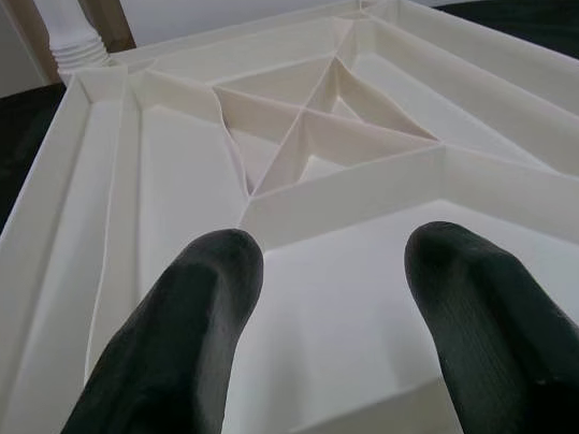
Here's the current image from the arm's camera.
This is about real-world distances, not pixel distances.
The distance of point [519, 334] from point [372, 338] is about 3 in.
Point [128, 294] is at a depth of 7 in.
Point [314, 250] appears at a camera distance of 7 in.
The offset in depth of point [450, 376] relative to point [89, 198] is -6 in.
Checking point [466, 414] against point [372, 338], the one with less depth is point [466, 414].
